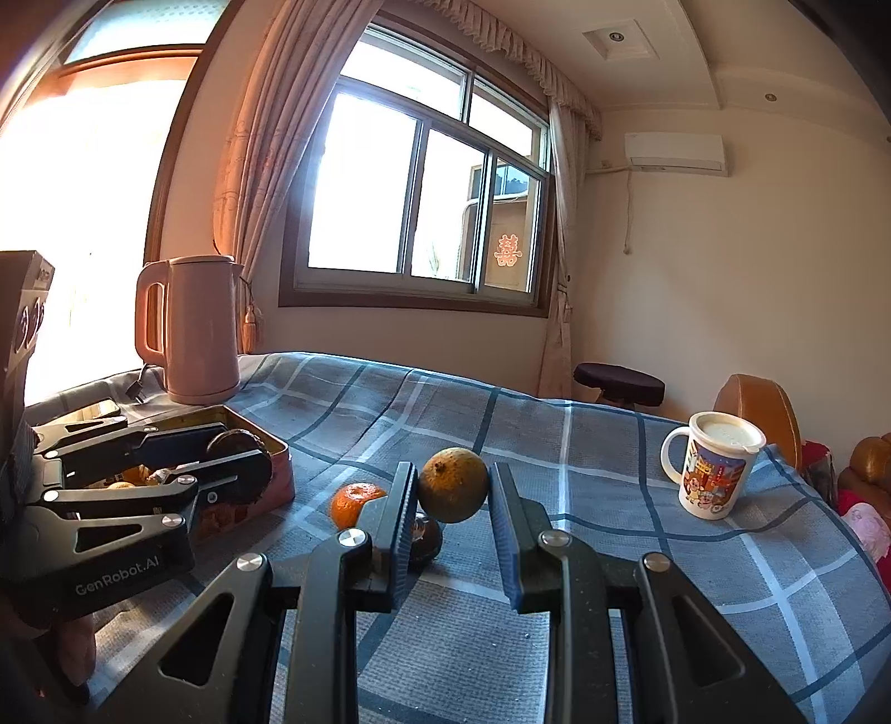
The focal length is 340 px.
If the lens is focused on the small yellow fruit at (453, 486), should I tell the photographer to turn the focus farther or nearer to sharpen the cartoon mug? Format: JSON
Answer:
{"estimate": "farther"}
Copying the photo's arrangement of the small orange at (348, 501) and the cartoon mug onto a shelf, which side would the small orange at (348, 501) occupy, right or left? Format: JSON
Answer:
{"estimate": "left"}
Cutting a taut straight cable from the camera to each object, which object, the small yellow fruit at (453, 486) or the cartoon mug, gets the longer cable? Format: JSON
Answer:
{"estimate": "the cartoon mug"}
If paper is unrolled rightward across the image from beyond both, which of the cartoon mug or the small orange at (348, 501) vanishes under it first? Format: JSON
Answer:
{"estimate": "the small orange"}
